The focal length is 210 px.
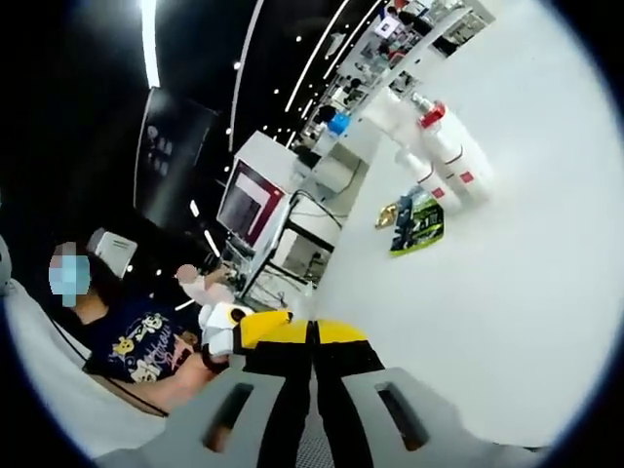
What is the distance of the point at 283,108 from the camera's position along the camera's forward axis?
4956 mm

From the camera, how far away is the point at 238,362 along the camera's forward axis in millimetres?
152

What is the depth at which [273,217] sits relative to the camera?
0.758 meters

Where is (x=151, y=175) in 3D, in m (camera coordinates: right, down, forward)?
(-0.677, -0.226, 0.643)

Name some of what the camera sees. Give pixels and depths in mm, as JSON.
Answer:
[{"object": "green packet", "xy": [419, 222], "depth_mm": 309}]

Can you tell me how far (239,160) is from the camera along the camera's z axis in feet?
2.230

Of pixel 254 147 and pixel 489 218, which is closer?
pixel 489 218

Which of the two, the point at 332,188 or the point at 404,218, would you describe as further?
the point at 332,188

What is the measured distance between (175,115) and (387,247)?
2.478ft

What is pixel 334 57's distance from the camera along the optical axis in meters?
4.195

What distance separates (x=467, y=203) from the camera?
22.7cm

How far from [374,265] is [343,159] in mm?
3714

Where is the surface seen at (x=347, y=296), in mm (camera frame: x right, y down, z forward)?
(68, 135, 396)

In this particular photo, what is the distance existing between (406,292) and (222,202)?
78.0 centimetres

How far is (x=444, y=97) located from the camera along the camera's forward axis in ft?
1.407

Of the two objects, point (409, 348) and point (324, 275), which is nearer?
point (409, 348)

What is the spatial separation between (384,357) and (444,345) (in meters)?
0.089

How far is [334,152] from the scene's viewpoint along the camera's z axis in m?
3.710
